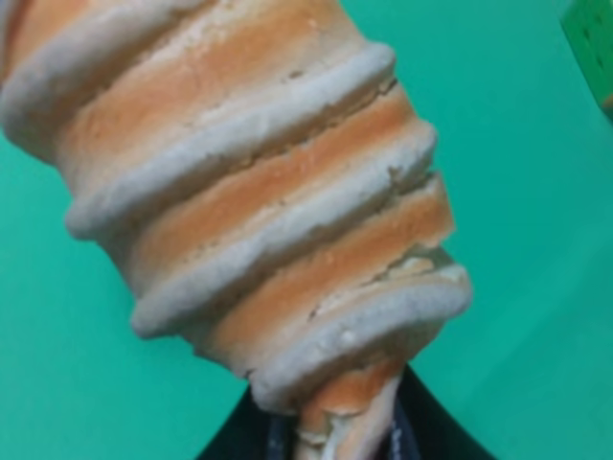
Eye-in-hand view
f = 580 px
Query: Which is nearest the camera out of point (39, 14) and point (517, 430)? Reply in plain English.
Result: Of point (39, 14) and point (517, 430), nearest the camera position is point (39, 14).
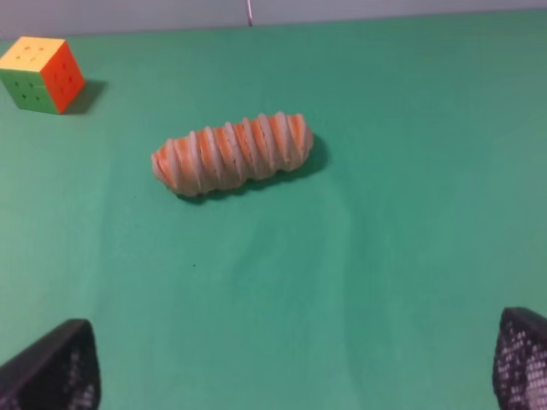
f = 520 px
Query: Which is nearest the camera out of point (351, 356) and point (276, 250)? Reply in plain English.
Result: Of point (351, 356) and point (276, 250), nearest the camera position is point (351, 356).
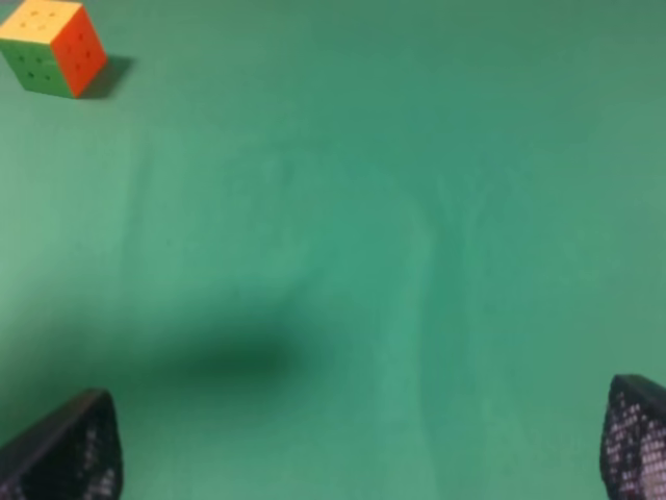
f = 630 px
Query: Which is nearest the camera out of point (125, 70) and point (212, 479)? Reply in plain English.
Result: Of point (125, 70) and point (212, 479), nearest the camera position is point (212, 479).
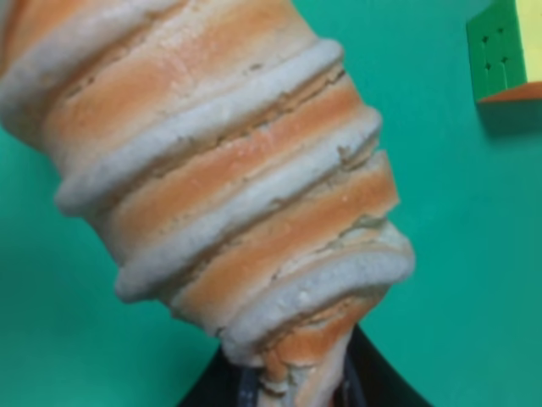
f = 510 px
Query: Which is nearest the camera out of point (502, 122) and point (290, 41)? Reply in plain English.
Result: Of point (502, 122) and point (290, 41), nearest the camera position is point (290, 41).
